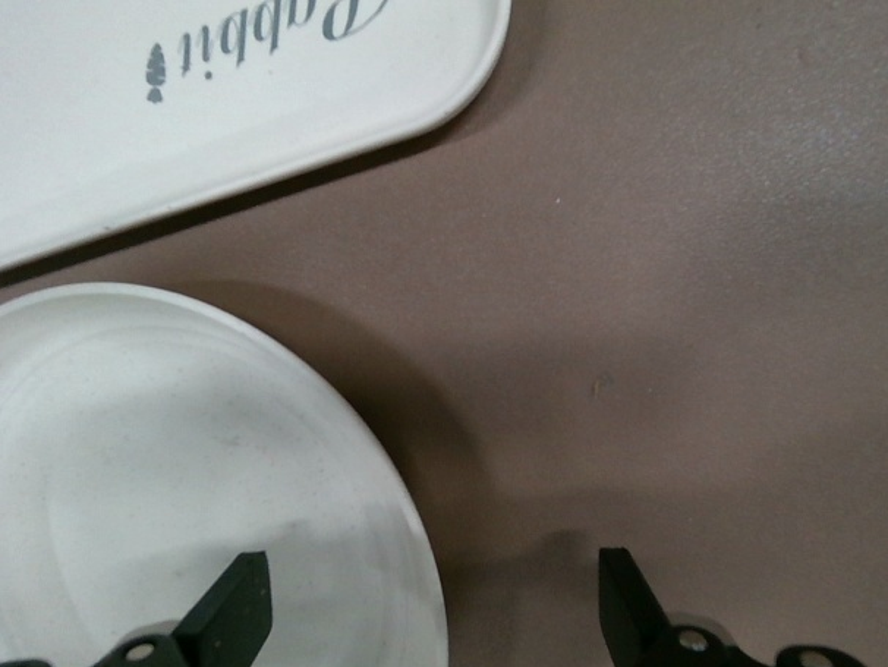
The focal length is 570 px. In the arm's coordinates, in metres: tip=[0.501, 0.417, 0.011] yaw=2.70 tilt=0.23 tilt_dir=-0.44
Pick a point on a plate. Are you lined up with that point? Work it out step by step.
Plate: pixel (170, 443)
Where the gripper would land: (435, 560)
Error right in the picture ≈ -0.096 m
Error up in the picture ≈ 0.028 m
Picture right, in the arm's axes = (cos(yaw), sin(yaw)) = (cos(2.70), sin(2.70)) = (-0.904, 0.427)
Picture up, in the arm's axes = (-sin(yaw), cos(yaw)) = (-0.427, -0.904)
Move = error right · picture right + error up · picture up = -0.096 · (-0.904, 0.427) + 0.028 · (-0.427, -0.904) = (0.075, -0.066) m
Goal = tip + move = (0.501, 0.417) + (0.075, -0.066) = (0.576, 0.351) m
Length of the move = √(0.075² + (-0.066)²) = 0.100 m
Lined up (within 0.02 m)? 0.100 ≥ 0.02, so no
